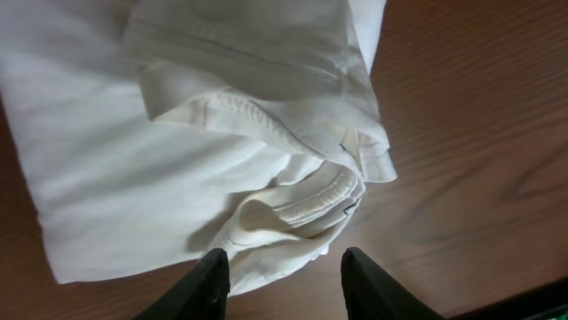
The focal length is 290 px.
> How far must you still advance to be level with the ribbed collar at (311, 201)? Answer in centimetres. Digits only.
6.3
> Where does the ribbed collar at (311, 201) sit, left or right, with respect to the gripper?
right
